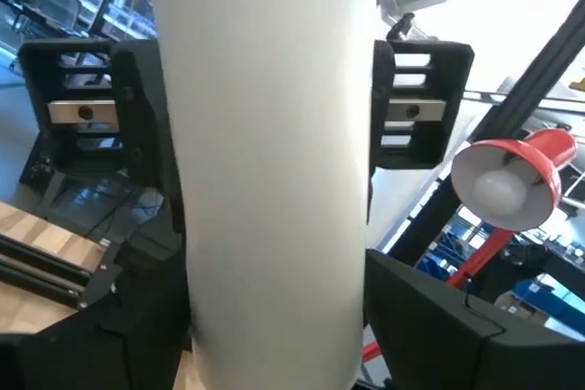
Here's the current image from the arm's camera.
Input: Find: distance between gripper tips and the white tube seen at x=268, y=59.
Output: ~0.064 metres
